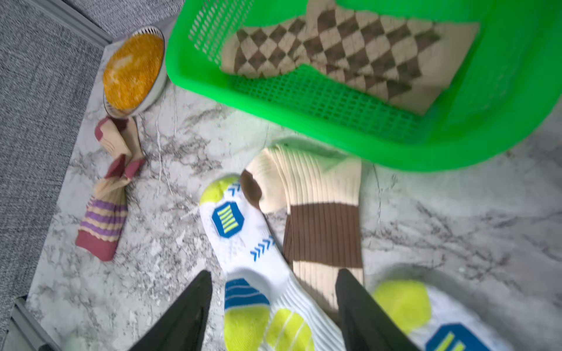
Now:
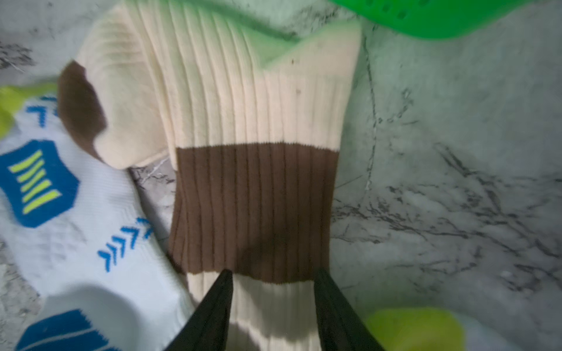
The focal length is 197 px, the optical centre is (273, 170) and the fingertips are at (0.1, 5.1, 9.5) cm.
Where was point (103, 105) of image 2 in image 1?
[261, 188]
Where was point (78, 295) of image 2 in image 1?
[241, 272]
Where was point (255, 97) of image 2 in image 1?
[320, 183]
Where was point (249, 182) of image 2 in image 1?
[320, 220]
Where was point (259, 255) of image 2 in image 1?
[326, 254]
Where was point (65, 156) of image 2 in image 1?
[240, 208]
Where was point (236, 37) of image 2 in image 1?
[312, 161]
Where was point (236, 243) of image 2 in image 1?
[315, 248]
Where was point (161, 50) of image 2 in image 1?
[283, 167]
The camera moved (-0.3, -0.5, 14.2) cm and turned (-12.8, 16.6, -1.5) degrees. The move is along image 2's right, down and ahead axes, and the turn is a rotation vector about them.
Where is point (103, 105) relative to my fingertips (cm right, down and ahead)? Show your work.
Same point in image 1: (261, 188)
Lens distortion: small
With the camera's turn undone = (261, 188) rotated by (12.8, -16.6, 1.5) degrees = (201, 142)
Disparity in x = 201 - 103 = 98 px
Pixels from centre = 201 - 273 = -72 px
Depth = (focal length * move right - pixels from centre * move ahead) / disparity = (197 * (-0.3) - (-72) * 14.2) / 98 = (-59.1 - (-1022.4)) / 98 = 963.3 / 98 = 9.8 cm
Right of the camera ~ -8.5 cm
Down from the camera ~ -3.0 cm
From the fingertips = (right, down, depth) - fingertips = (-8.5, -3.0, 9.8) - (0.1, 5.1, 9.5) = (-8.6, -8.1, 0.3) cm
Between the fingers? no
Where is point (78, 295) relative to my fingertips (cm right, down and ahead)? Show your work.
Same point in image 1: (241, 272)
Lens distortion: small
With the camera's turn undone = (241, 272) rotated by (12.8, -16.6, 1.5) degrees = (181, 226)
Disparity in x = 181 - 78 = 103 px
Pixels from centre = 181 - 273 = -92 px
Depth = (focal length * move right - pixels from centre * move ahead) / disparity = (197 * (-0.3) - (-92) * 14.2) / 103 = (-59.1 - (-1306.4)) / 103 = 1247.3 / 103 = 12.1 cm
Right of the camera ~ -12.1 cm
Down from the camera ~ 7.2 cm
From the fingertips = (right, down, depth) - fingertips = (-12.1, 7.2, 12.1) - (0.1, 5.1, 9.5) = (-12.2, 2.1, 2.6) cm
Between the fingers? no
